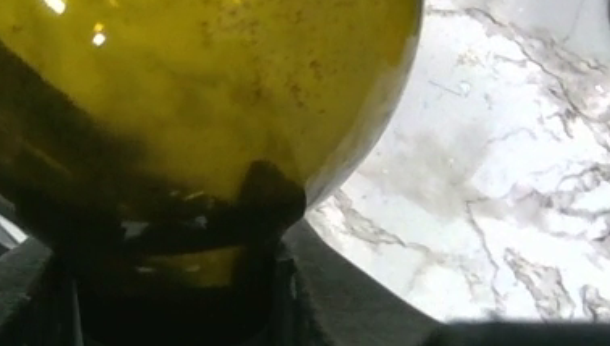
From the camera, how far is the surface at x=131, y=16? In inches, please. 3.1 inches
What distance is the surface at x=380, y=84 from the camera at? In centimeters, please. 9.9 centimeters
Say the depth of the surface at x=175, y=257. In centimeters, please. 9.7 centimeters
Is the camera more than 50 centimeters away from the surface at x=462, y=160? no
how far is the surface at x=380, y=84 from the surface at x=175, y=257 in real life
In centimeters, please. 3.7 centimeters
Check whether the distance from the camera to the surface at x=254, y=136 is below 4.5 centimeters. no
